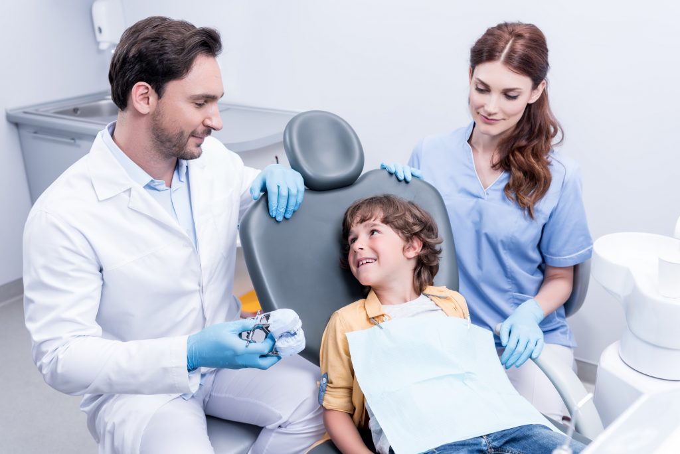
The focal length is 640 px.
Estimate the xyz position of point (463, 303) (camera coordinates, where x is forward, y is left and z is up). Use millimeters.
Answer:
(1410, -272, -169)

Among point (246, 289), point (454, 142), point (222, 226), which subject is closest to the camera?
point (222, 226)

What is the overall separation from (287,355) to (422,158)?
0.76 metres

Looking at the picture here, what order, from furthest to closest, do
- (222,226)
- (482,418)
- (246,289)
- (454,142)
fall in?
(246,289), (454,142), (222,226), (482,418)

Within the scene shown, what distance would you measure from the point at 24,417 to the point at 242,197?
118 cm

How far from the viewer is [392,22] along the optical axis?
88.4 inches

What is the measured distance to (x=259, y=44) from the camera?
102 inches

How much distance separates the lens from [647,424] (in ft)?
2.61

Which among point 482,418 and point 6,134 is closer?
point 482,418

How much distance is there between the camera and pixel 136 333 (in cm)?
130

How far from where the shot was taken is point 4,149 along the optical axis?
2.68 m

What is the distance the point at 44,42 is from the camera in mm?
2725

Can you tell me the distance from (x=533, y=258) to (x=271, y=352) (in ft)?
2.49

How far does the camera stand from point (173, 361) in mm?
1150

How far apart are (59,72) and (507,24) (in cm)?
209

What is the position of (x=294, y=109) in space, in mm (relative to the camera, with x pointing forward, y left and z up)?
(2617, 186, 480)

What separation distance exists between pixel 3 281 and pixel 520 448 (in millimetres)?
2404

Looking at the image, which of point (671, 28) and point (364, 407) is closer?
point (364, 407)

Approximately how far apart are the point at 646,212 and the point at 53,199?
1682 mm

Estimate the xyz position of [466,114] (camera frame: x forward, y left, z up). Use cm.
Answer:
(219, -43, 39)

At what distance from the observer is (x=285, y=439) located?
127 centimetres

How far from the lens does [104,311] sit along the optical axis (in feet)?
4.17

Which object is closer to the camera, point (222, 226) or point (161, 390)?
point (161, 390)
